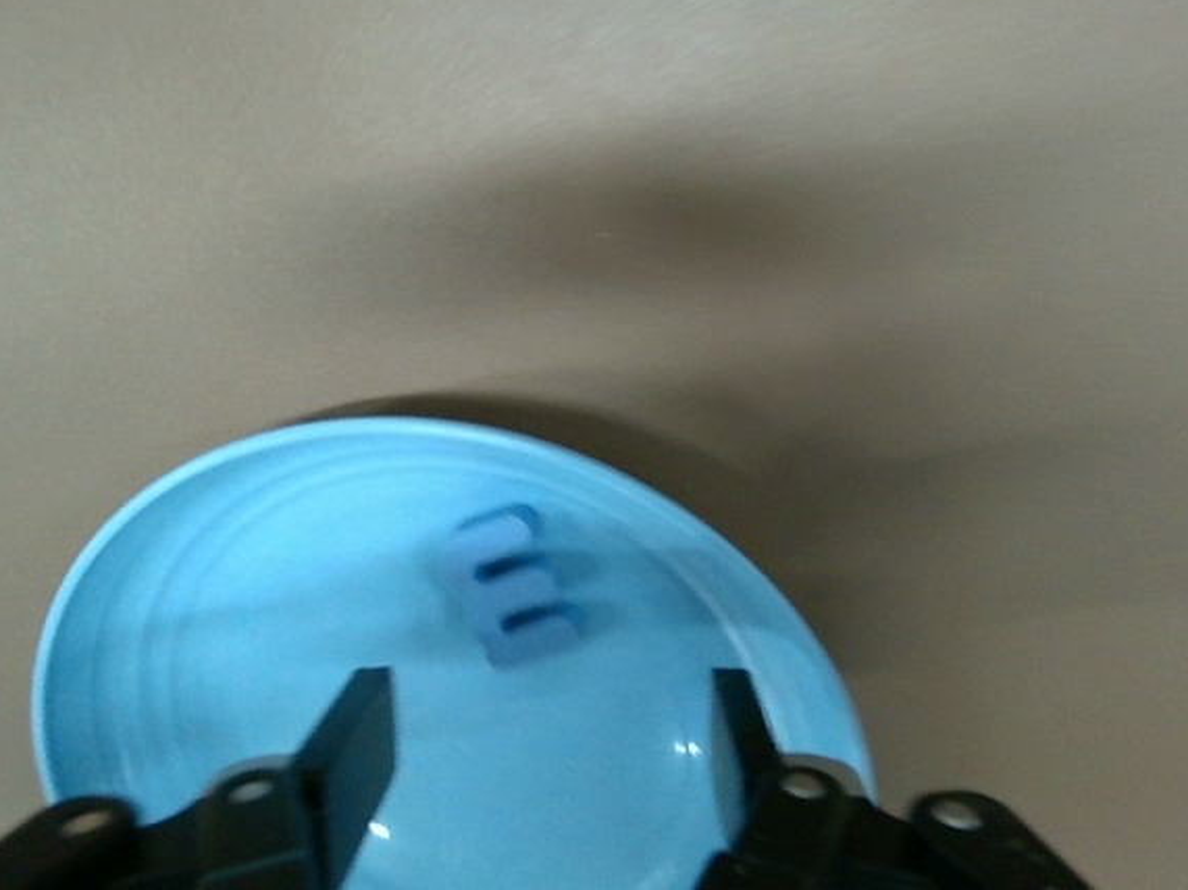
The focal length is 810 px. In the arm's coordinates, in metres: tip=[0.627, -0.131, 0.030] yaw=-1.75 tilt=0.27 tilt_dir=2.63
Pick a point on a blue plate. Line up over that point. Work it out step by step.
Blue plate: pixel (273, 568)
Spot straight below the gripper: (566, 632)
Error right in the image: about -0.070 m
Error up in the image: about 0.013 m
Image right, in the arm's axes = (cos(yaw), sin(yaw)) = (cos(-1.75), sin(-1.75)) = (-0.178, -0.984)
Image up, in the arm's axes = (-sin(yaw), cos(yaw)) = (0.984, -0.178)
Move = error right * image right + error up * image up = -0.070 * (-0.178, -0.984) + 0.013 * (0.984, -0.178) = (0.025, 0.067) m
Goal = tip + move = (0.627, -0.131) + (0.025, 0.067) = (0.652, -0.064) m
Length of the move = sqrt(0.025^2 + 0.067^2) = 0.072 m
Lined up already (within 0.02 m)? 0.072 >= 0.02, so no
